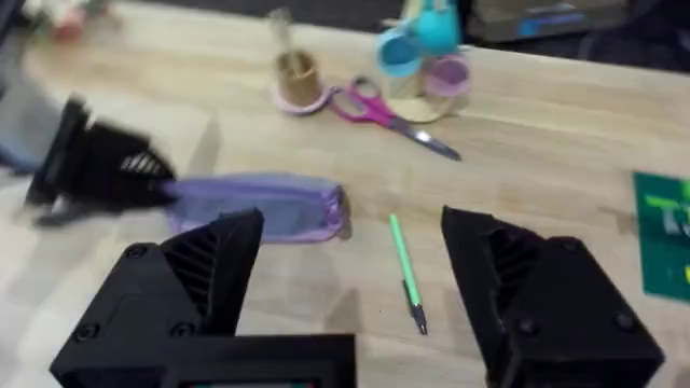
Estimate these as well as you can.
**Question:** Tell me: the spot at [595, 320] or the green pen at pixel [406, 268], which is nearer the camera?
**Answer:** That's the spot at [595, 320].

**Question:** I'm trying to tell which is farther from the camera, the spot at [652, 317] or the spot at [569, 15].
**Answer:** The spot at [569, 15], it's more distant.

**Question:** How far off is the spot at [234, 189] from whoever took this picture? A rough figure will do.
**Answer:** Looks like 42 centimeters.

